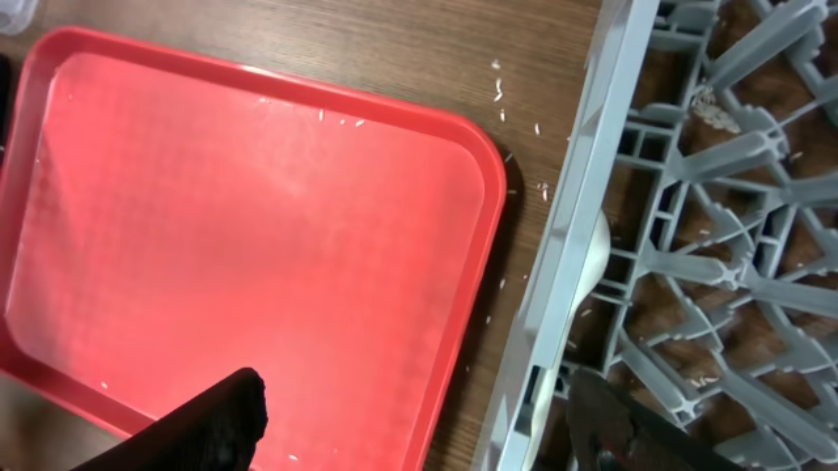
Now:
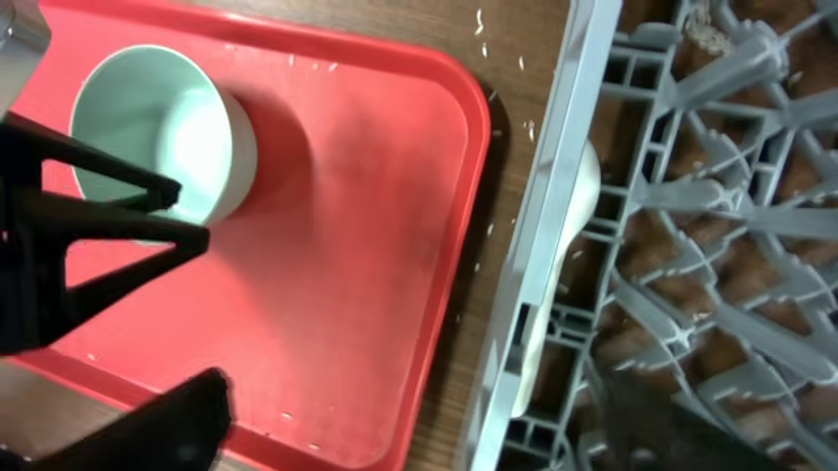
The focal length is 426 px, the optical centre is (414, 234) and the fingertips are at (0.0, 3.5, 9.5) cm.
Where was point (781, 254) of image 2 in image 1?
[785, 324]
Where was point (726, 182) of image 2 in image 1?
[730, 253]
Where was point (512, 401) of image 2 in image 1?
[521, 460]
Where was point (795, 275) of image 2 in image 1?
[800, 345]
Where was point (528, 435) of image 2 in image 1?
out of view
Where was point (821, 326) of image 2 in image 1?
[827, 398]
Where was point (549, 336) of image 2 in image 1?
[557, 393]
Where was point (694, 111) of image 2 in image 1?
[700, 184]
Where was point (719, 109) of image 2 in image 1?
[724, 183]
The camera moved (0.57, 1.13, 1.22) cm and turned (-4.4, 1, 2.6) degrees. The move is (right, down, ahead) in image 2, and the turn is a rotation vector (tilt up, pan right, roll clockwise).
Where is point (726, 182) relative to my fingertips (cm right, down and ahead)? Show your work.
Same point in image 1: (730, 253)
Lens distortion: small
Without the rotation = (730, 253) rotated by (4.4, -1, -2.6) degrees = (719, 206)
Shift in y = 206 - 182 = 24 px
Pixels from centre = 206 - 234 = -28 px
Depth = (focal length * move down - pixels from centre * move ahead) / shift = (426 * 1.13 - (-28) * 1.22) / 24 = (481.38 - (-34.16)) / 24 = 515.54 / 24 = 21.5 cm
Right of the camera ~ 15.9 cm
Down from the camera ~ -2.7 cm
From the fingertips = (right, down, depth) - fingertips = (15.9, -2.7, 21.5) - (0.0, 3.5, 9.5) = (15.9, -6.2, 12.0) cm
Between the fingers? no
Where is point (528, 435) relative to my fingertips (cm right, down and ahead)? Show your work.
Same point in image 1: out of view, so can't triangulate
Depth ~ 25.2 cm
Right of the camera = (x - centre x) * depth / focal length = (528 - 414) * 25.2 / 426 = 6.7 cm
Down from the camera = (y - centre y) * depth / focal length = (435 - 234) * 25.2 / 426 = 11.9 cm
From the fingertips = (right, down, depth) - fingertips = (6.7, 11.9, 25.2) - (0.0, 3.5, 9.5) = (6.7, 8.4, 15.7) cm
Between the fingers? no
